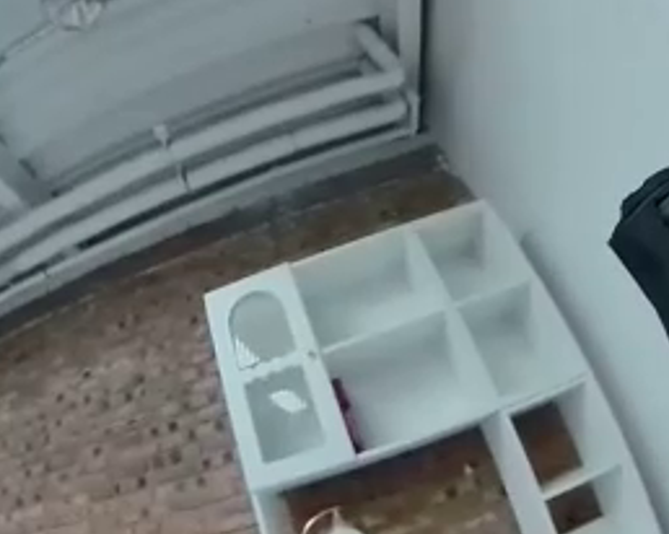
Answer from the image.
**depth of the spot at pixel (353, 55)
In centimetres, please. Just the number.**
177.7

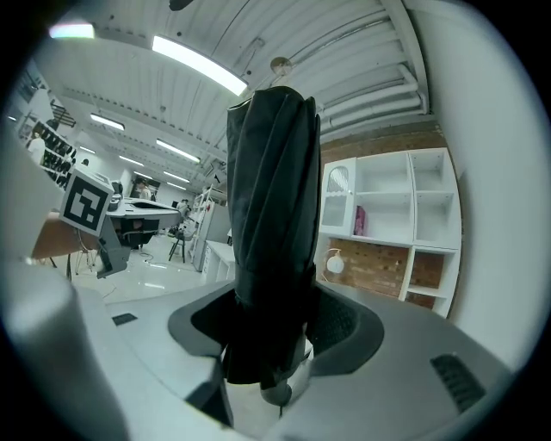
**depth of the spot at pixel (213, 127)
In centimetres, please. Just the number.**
202.0

